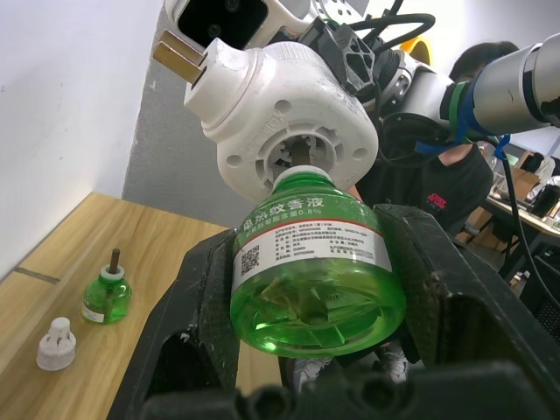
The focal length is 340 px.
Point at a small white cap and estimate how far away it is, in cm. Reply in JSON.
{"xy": [57, 343], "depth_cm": 25.6}
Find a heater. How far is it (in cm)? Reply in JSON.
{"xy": [289, 114], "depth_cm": 11.5}
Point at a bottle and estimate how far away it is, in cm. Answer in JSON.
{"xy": [311, 254], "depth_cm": 7.2}
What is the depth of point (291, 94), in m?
0.11
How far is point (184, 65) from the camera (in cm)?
11.4
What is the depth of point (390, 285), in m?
0.07
